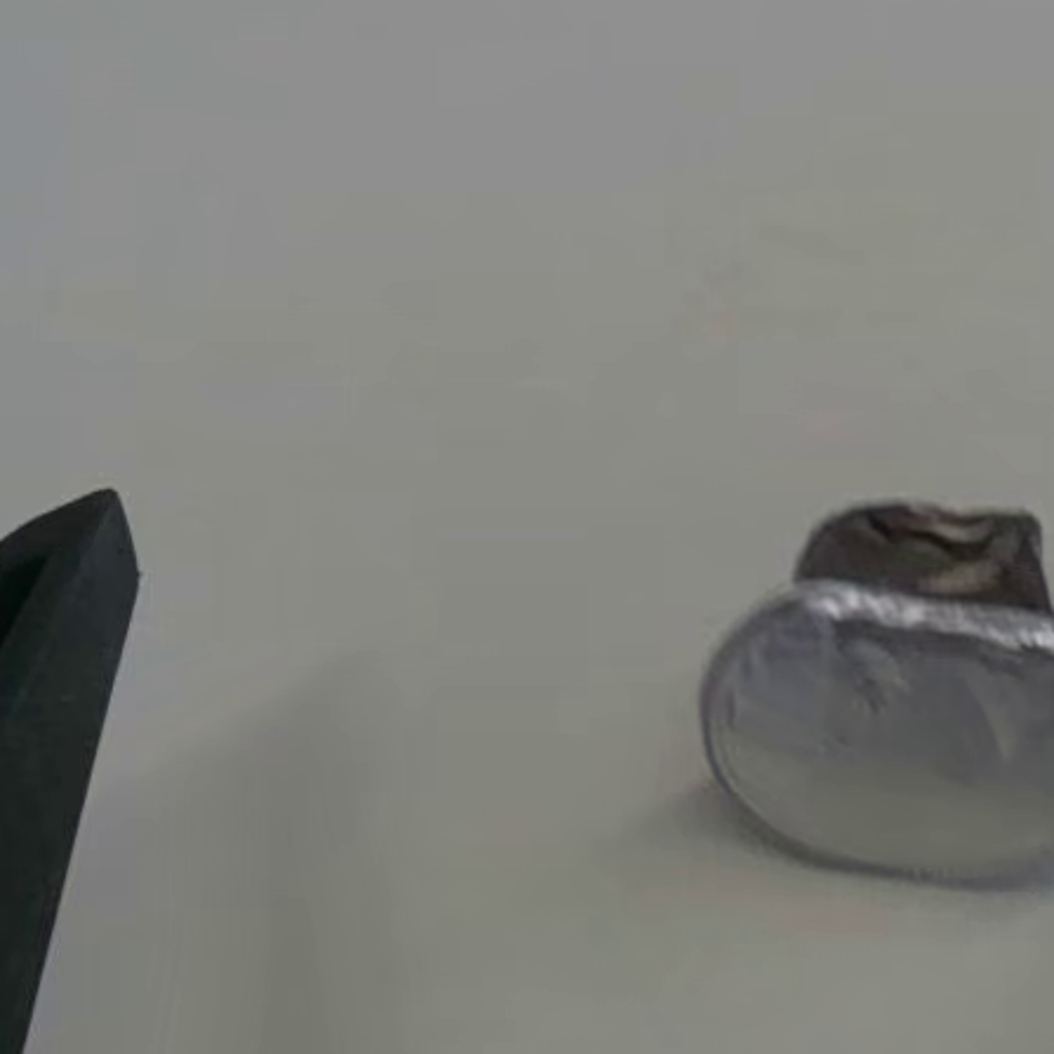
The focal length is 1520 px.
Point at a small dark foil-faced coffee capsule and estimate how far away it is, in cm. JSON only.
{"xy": [918, 730], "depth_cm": 12.7}
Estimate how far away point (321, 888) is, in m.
0.149
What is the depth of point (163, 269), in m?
0.183
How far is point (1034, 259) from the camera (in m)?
0.170
